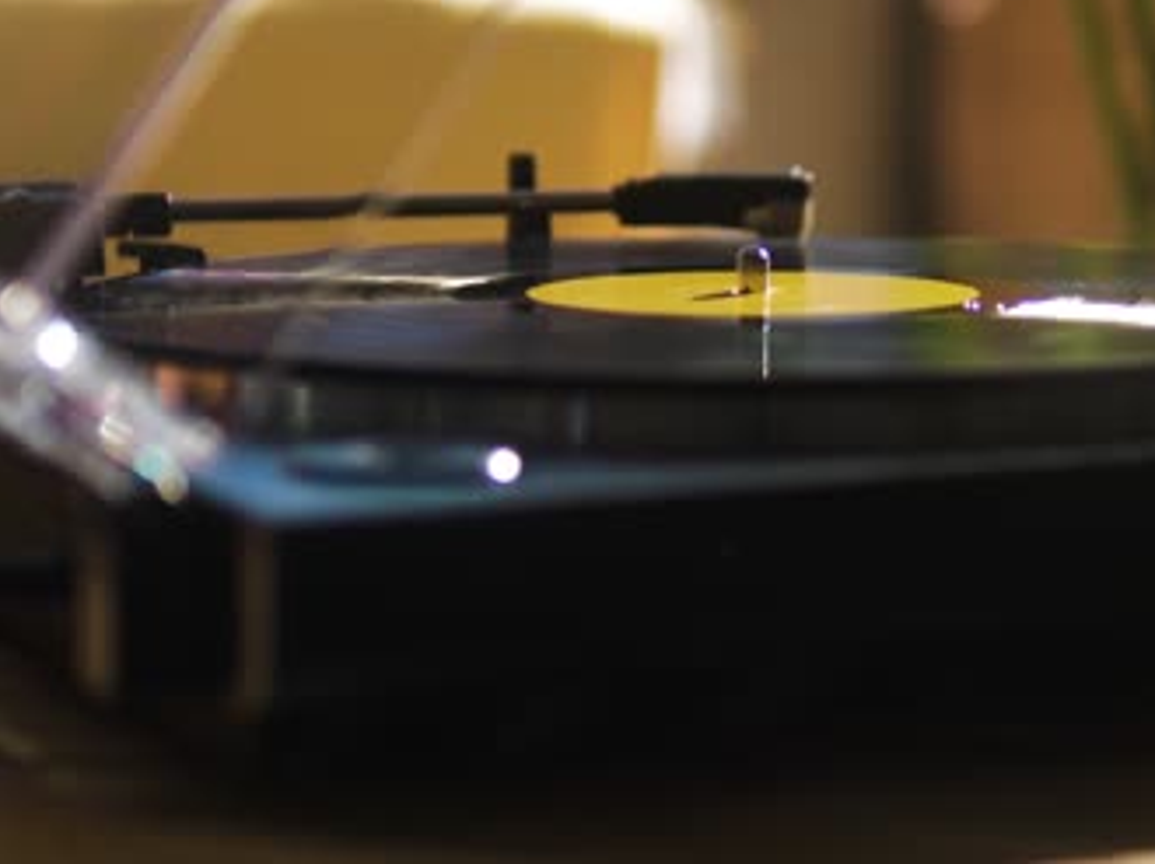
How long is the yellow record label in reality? That's around 10.6 cm.
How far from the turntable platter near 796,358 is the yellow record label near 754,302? Best guess: 12.1 cm.
